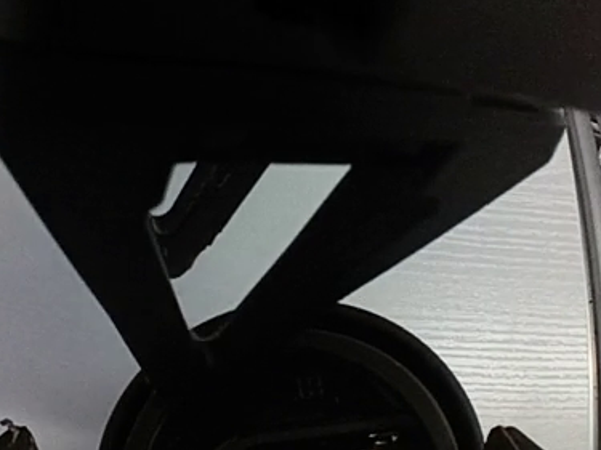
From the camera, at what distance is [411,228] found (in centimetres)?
7.2

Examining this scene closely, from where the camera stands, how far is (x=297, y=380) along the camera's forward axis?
11.5 centimetres

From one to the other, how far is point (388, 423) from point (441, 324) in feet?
0.380

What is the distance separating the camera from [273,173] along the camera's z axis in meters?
0.244

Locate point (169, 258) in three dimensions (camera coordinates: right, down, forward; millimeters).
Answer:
(-29, 8, 120)

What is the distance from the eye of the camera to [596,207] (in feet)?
0.795

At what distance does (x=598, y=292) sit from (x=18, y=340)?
0.855ft

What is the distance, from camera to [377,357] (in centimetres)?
11.1

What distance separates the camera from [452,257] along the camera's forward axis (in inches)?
9.06

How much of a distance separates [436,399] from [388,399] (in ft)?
0.034

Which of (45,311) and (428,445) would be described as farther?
(45,311)

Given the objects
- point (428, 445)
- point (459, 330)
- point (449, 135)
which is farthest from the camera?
point (459, 330)

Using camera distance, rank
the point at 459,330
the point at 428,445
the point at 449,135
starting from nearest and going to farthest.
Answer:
the point at 449,135 < the point at 428,445 < the point at 459,330

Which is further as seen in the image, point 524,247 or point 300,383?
point 524,247

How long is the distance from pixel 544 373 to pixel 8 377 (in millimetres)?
228

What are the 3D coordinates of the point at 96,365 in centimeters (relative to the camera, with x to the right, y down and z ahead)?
(-8.4, 6.0, 21.1)

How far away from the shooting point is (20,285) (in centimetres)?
22.3

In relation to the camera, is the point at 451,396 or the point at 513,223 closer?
the point at 451,396

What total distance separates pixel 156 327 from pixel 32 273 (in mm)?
181

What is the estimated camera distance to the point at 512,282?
0.742 ft

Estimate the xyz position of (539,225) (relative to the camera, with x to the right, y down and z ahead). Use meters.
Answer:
(0.110, 0.001, 0.236)

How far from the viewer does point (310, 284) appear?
0.269 feet
